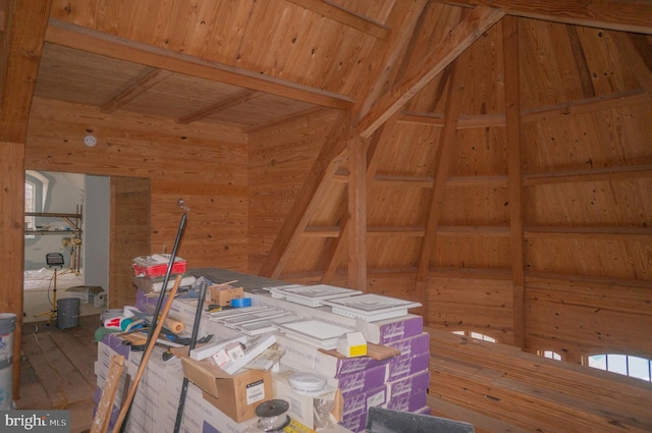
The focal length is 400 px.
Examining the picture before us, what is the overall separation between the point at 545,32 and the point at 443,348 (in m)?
3.58

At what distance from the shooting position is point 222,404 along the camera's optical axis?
5.94 ft

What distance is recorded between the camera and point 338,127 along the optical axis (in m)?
4.56

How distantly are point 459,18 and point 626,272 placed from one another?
4029mm

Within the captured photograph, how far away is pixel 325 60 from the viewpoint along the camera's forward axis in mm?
4062

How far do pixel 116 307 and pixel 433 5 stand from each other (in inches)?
226

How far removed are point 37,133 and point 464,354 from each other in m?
5.12

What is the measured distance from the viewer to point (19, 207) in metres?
3.51

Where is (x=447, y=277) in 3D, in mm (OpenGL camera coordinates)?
(2118, -1063, -6992)

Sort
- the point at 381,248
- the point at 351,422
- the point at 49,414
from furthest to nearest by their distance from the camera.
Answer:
1. the point at 381,248
2. the point at 49,414
3. the point at 351,422

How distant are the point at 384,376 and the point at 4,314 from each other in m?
3.20

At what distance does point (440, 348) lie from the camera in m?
4.10

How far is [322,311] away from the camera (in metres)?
2.43

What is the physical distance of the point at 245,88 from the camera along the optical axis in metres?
3.93

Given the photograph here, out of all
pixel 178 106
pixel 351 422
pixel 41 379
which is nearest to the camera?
pixel 351 422

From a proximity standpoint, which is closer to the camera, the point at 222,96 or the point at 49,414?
the point at 49,414

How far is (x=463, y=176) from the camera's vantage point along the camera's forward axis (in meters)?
6.05

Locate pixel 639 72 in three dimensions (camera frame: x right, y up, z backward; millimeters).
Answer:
(2986, 1369, -3832)

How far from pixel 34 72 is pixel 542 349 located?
7.01 meters

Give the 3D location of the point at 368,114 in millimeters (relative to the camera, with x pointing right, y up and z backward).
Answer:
(448, 1080, -4262)

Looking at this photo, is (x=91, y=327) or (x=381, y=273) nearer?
(x=91, y=327)

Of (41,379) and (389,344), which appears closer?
(389,344)

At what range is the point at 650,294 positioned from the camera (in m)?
5.14
